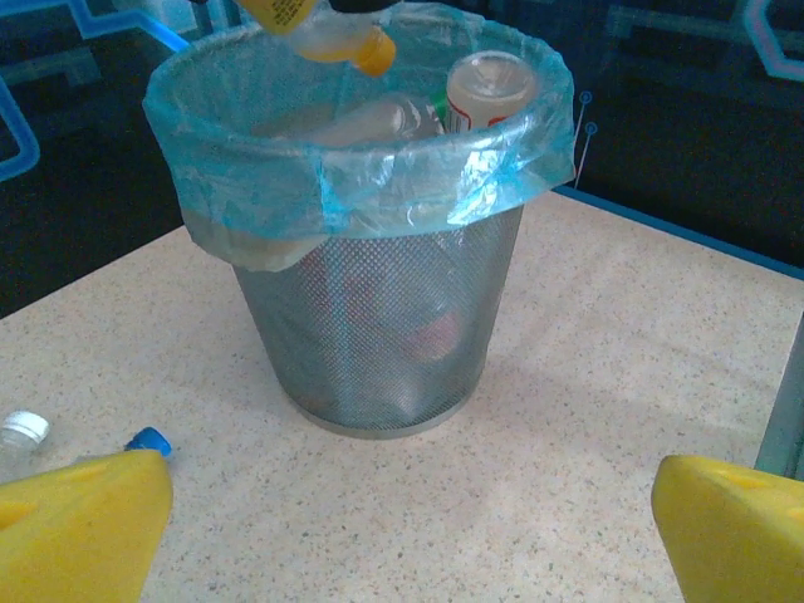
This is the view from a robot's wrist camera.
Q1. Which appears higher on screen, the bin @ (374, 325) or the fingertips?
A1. The bin @ (374, 325) is higher in the picture.

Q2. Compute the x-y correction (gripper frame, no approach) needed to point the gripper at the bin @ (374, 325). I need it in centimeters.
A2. Aligning the claw with the bin @ (374, 325) in the gripper's frame takes 2.2 cm to the left and 8.4 cm down.

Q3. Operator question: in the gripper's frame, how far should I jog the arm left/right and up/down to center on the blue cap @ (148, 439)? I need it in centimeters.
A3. The alignment correction needed for the blue cap @ (148, 439) in gripper coordinates is 21.0 cm to the left and 20.4 cm down.

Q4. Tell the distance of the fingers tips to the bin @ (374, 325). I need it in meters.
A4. Looks like 0.222 m.

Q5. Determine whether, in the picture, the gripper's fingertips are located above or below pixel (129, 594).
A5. In the picture, the gripper's fingertips are above pixel (129, 594).

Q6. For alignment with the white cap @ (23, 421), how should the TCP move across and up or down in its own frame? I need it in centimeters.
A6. Go 31.6 cm to the left and 19.6 cm down.

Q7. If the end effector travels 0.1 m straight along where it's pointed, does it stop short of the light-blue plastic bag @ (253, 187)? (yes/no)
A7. Yes

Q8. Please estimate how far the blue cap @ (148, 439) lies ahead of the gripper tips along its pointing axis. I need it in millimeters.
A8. 227 mm.

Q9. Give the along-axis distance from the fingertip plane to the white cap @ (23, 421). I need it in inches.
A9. 9.3 in.

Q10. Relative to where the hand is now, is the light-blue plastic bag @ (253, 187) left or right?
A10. The light-blue plastic bag @ (253, 187)? left.

